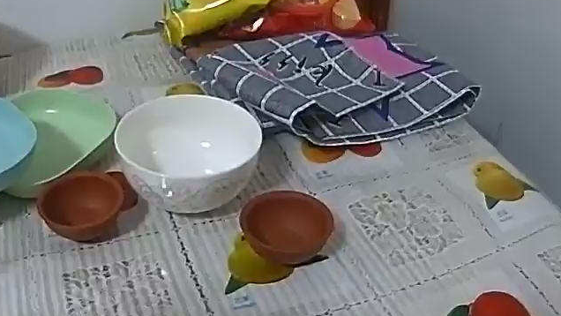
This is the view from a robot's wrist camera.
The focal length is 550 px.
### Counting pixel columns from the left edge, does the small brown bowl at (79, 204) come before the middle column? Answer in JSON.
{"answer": "yes"}

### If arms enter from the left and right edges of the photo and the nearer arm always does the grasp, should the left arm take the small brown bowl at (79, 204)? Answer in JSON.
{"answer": "yes"}

